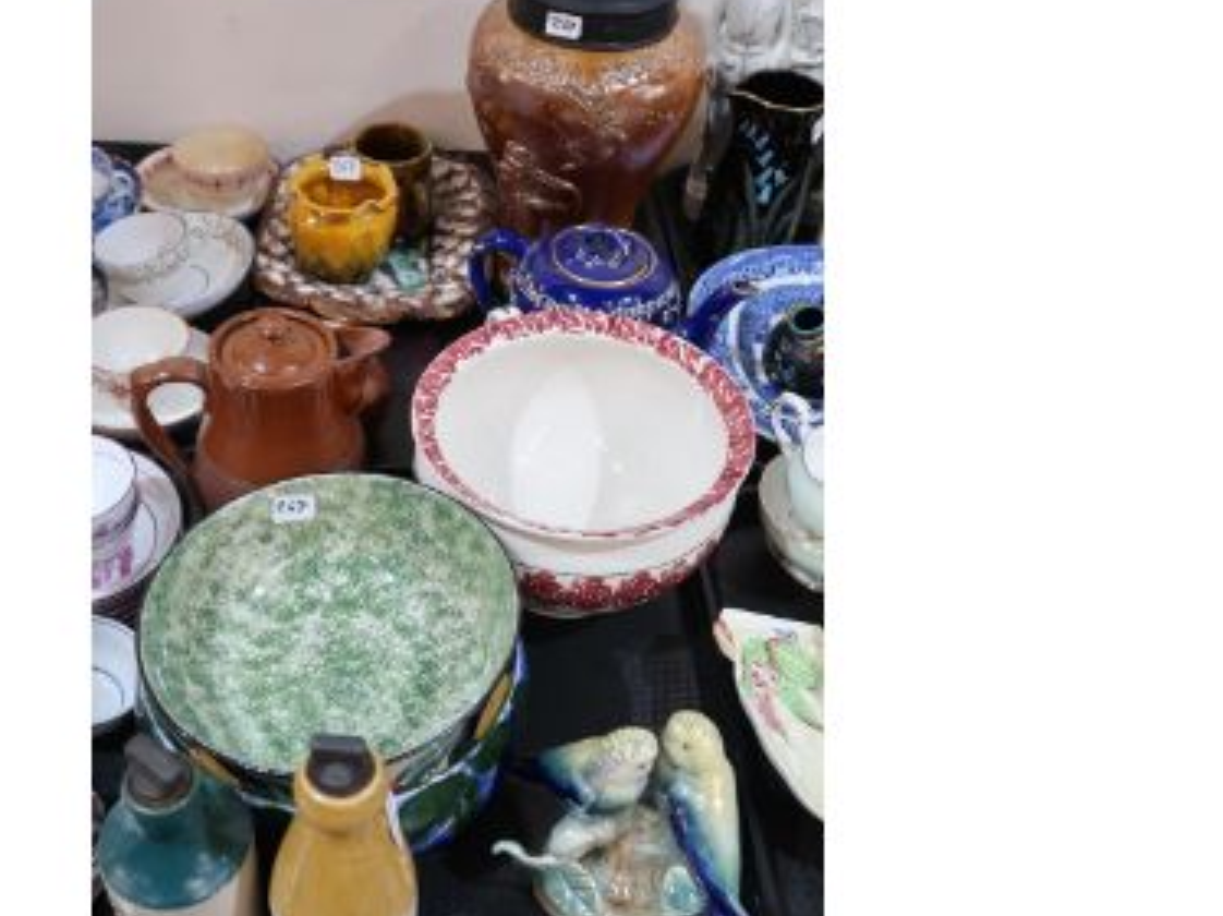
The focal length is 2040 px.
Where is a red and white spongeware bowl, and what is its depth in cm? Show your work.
Pixel: (586, 453)
Edges: (426, 371), (727, 525)
Apparent size = sqrt((727 - 426)^2 + (525 - 371)^2) = 338 px
True size: about 25.1 cm
Depth = focal length * true size / apparent size = 2040 * 25.1 / 338 = 151.5 cm
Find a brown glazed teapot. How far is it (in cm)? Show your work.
Pixel: (269, 400)
Edges: (148, 443), (380, 364)
Apparent size = sqrt((380 - 148)^2 + (443 - 364)^2) = 245 px
True size: about 17.2 cm
Depth = focal length * true size / apparent size = 2040 * 17.2 / 245 = 143.2 cm
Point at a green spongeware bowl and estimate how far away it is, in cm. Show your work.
Pixel: (328, 626)
Edges: (142, 662), (515, 590)
Apparent size = sqrt((515 - 142)^2 + (662 - 590)^2) = 380 px
True size: about 25.4 cm
Depth = focal length * true size / apparent size = 2040 * 25.4 / 380 = 136.4 cm
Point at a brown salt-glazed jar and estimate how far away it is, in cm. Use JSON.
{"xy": [583, 83], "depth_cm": 164.8}
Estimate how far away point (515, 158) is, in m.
1.719
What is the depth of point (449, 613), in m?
1.370
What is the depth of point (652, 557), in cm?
135.1
